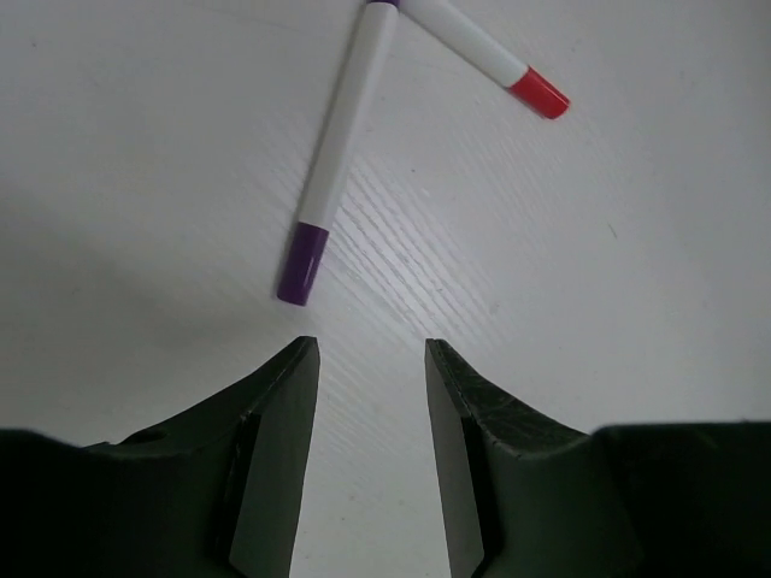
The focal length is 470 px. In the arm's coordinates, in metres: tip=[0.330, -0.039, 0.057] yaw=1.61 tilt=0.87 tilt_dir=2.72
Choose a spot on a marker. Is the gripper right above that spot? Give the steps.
Marker: at (322, 198)
Going straight down, the gripper lands at: (322, 323)
Gap right in the image ≈ 0.000 m
Gap up in the image ≈ 0.049 m
Image right, in the arm's axes = (cos(yaw), sin(yaw)) = (cos(1.61), sin(1.61)) = (-0.039, 0.999)
Image up, in the arm's axes = (-sin(yaw), cos(yaw)) = (-0.999, -0.039)
Move = gap right · image right + gap up · image up = 0.000 · (-0.039, 0.999) + 0.049 · (-0.999, -0.039) = (-0.049, -0.002) m
Target = tip + move = (0.330, -0.039) + (-0.049, -0.002) = (0.281, -0.041) m
Distance to move = √((-0.049)² + (-0.002)²) = 0.049 m
Lined up (within 0.02 m)? 0.049 ≥ 0.02, so no
